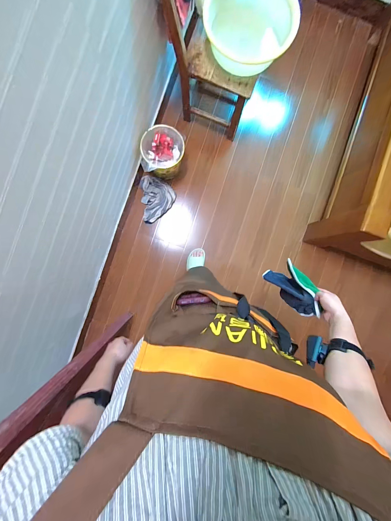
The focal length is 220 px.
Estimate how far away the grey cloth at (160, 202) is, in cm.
138.0
